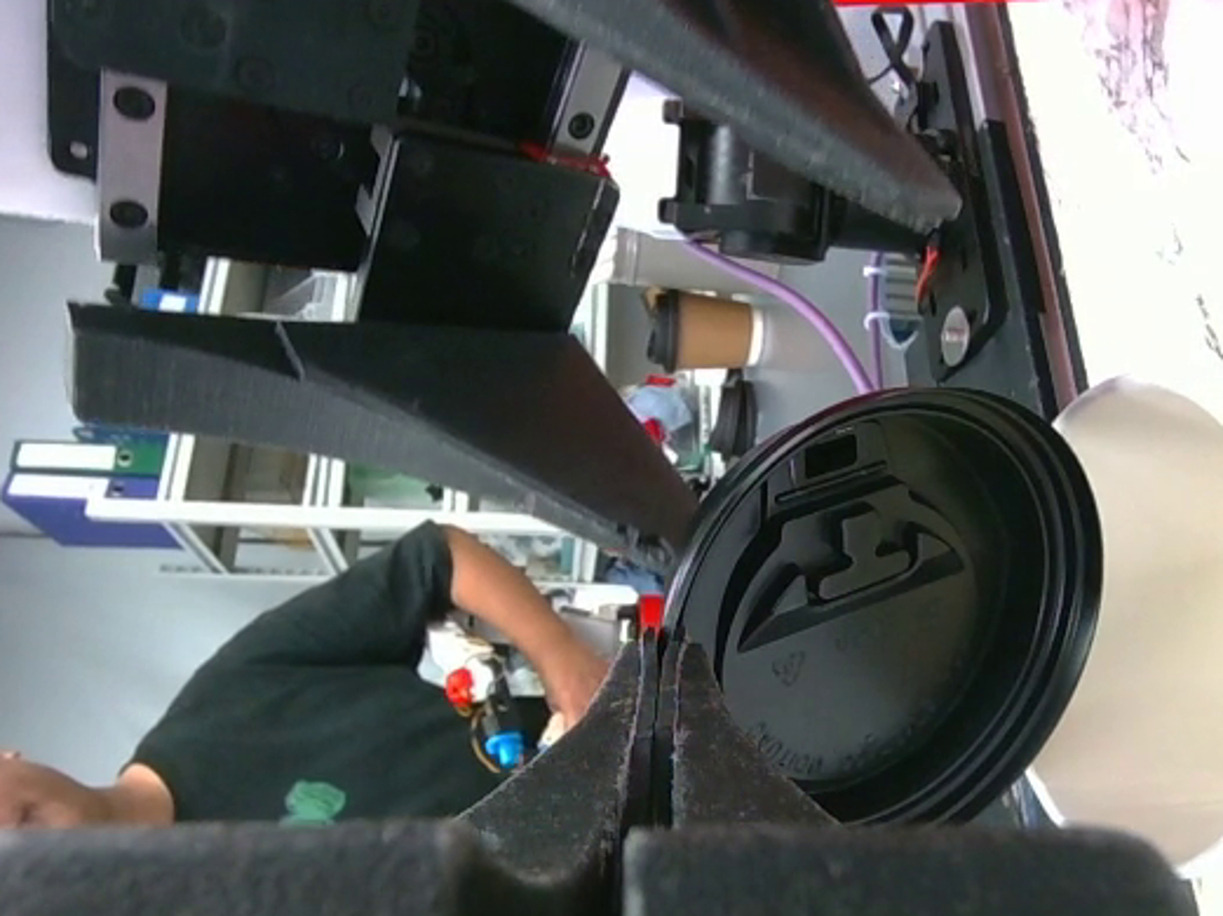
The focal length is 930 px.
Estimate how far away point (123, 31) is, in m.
0.134
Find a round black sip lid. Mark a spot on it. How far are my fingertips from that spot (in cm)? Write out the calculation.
Where the fingertips would meet: at (670, 655), depth ≈ 14.9 cm
Round black sip lid: at (893, 574), depth ≈ 17.4 cm
Forward = object depth − fingertip depth = 17.4 − 14.9 = 2.5 cm
Right of the fingertips ≈ 4.1 cm
Down from the fingertips ≈ -1.2 cm
Distance = √(forward² + right² + down²) = √(2.5² + 4.1² + (-1.2)²) = 4.9 cm
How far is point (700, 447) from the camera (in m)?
2.286
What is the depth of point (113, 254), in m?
0.161
